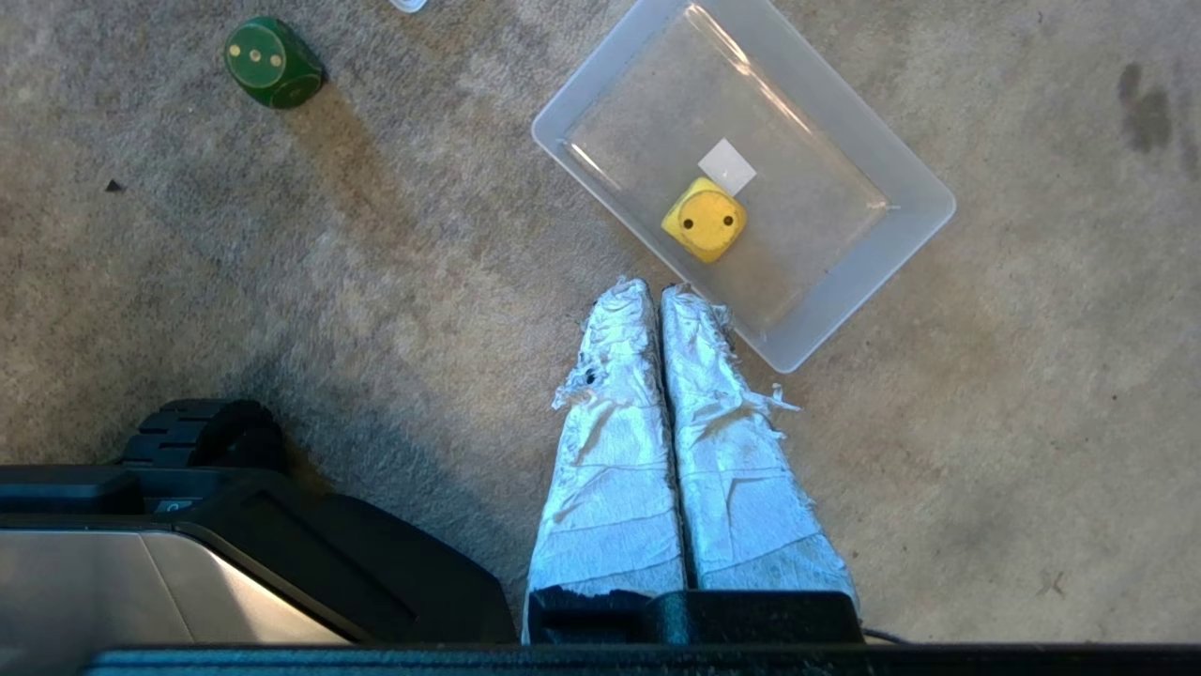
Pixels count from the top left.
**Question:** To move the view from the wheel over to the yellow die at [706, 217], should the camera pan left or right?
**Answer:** right

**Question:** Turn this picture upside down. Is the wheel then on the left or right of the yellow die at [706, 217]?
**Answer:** right

